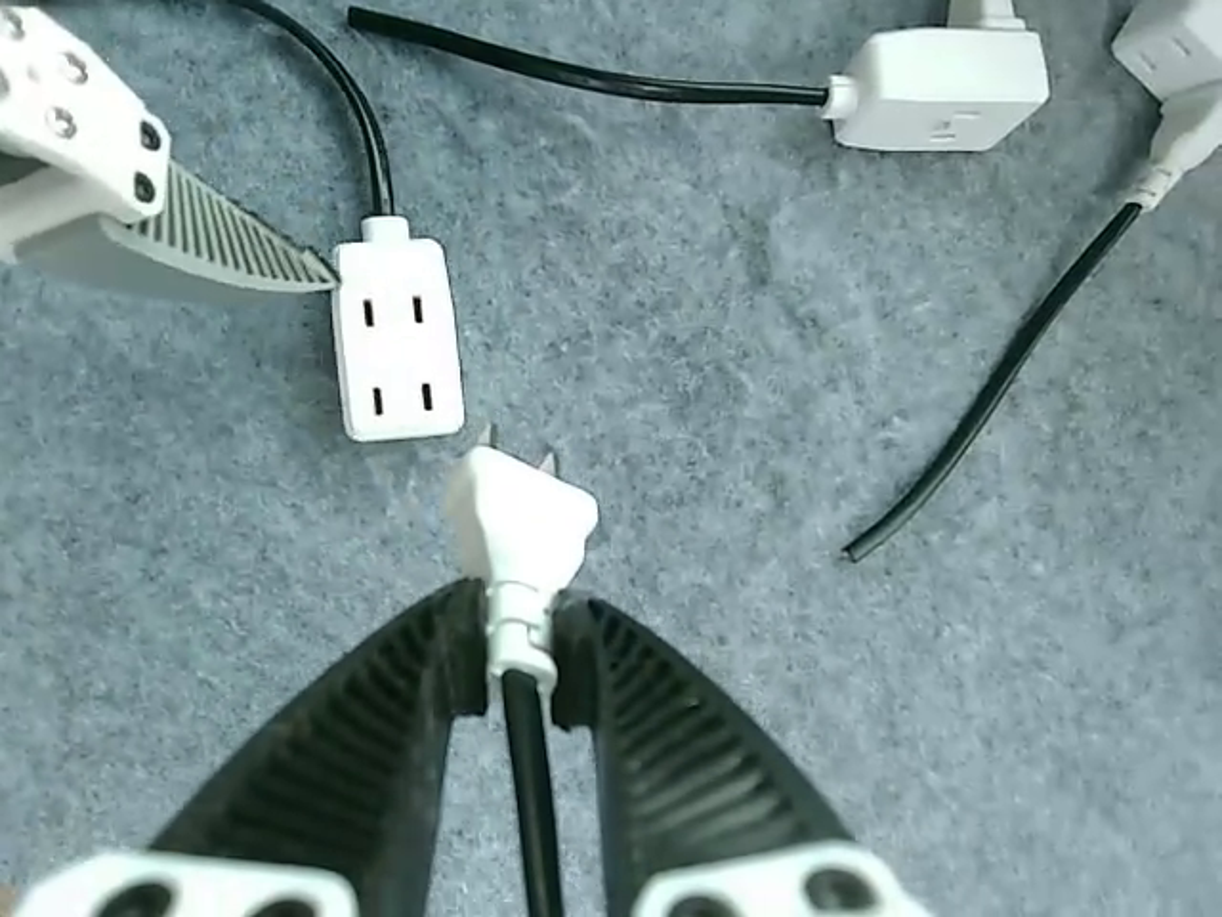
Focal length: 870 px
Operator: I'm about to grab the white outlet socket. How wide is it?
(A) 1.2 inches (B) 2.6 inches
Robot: (A) 1.2 inches
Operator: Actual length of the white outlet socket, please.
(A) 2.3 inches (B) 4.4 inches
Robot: (A) 2.3 inches
